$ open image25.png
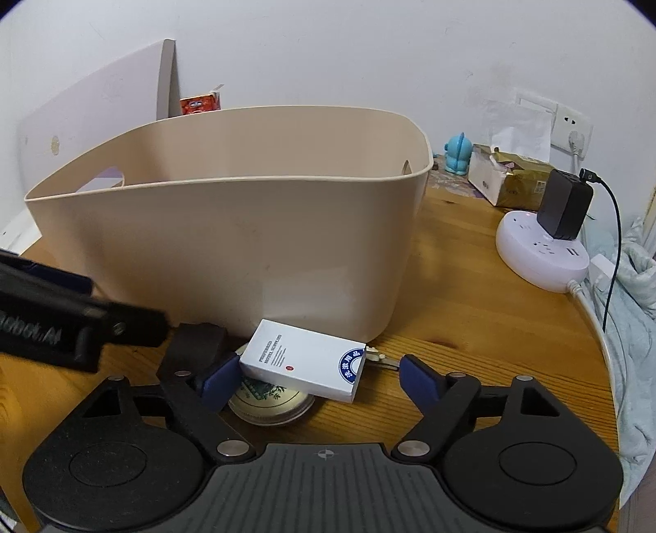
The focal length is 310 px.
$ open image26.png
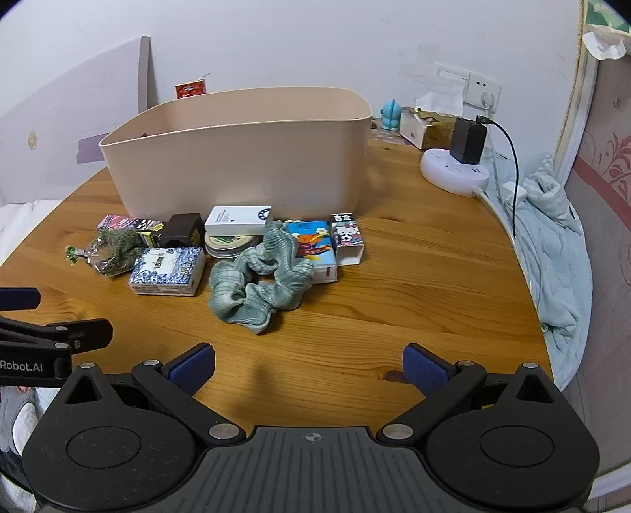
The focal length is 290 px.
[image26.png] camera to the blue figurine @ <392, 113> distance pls 549 mm
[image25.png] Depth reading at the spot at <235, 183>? 108 mm
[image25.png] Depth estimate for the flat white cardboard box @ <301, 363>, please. 144 mm
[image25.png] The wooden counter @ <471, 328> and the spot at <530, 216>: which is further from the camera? the spot at <530, 216>
